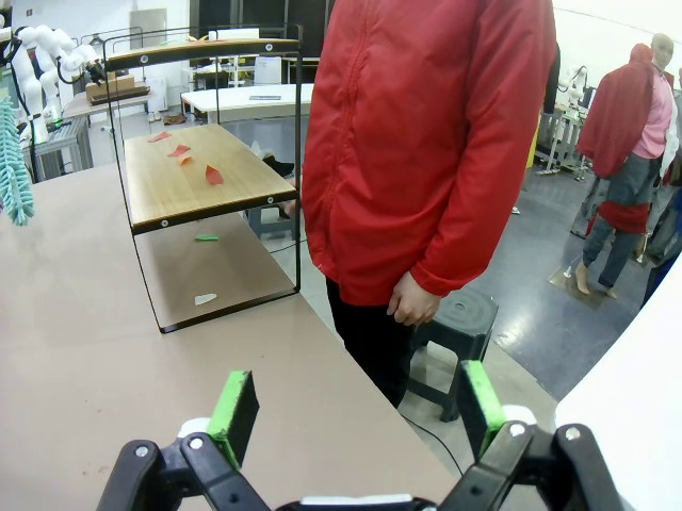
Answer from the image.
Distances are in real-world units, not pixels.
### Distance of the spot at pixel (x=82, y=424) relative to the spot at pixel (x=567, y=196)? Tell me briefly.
Approximately 169.8 inches.

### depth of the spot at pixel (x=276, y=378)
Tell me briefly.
Depth: 16.9 inches.

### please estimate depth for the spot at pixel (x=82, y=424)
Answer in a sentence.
It's 13.2 inches away.

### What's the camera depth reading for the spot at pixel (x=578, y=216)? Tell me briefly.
Approximately 111.1 inches.

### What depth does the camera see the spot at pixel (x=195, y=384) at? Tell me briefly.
16.0 inches or so.

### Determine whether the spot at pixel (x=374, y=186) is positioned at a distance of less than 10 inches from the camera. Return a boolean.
false

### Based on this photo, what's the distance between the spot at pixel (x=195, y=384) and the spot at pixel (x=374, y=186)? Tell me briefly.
roughly 14.6 inches

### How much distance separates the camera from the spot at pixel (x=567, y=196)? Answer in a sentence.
It's about 140.3 inches away.

